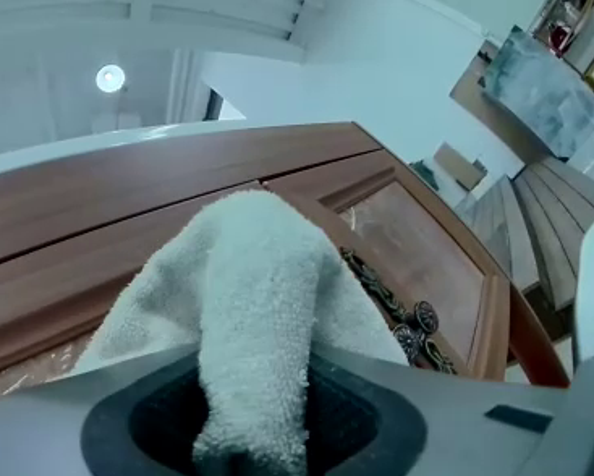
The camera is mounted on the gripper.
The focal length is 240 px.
Calculate the distance from the cloth at 256,297 to the door panel at 38,259. (in millimetres) Answer in JSON.
Answer:
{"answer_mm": 120}
How far from the camera would you say the door panel at 38,259 is? (in millimetres) Answer in JSON.
Answer:
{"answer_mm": 85}
The point at 369,101 or the cloth at 256,297, farther from camera? Answer in JSON.
Answer:
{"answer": "point at 369,101"}
How far away does the point at 41,269 sit from the point where this was shot? (in millimetres) Answer in JSON.
Answer:
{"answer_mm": 84}
Tell me the distance from the viewpoint to the point at 468,157. (in millimetres) Answer in JSON.
Answer:
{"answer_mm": 2170}
Which is further off, the point at 209,187 or the point at 80,78? Answer in JSON.
Answer:
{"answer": "point at 80,78"}
How far does the point at 389,229 lie from the point of view of this shot? (in millimetres) Answer in JSON.
Answer:
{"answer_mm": 257}
